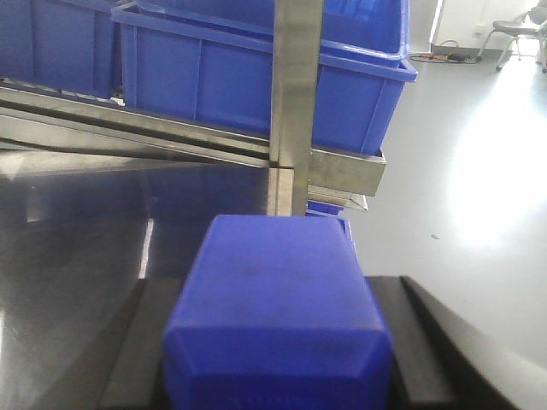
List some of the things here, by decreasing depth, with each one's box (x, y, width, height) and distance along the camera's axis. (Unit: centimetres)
blue plastic bin: [0, 0, 121, 98], 71.4 cm
blue plastic bin: [113, 5, 304, 150], 67.0 cm
blue plastic bin: [164, 216, 227, 194], 7.6 cm

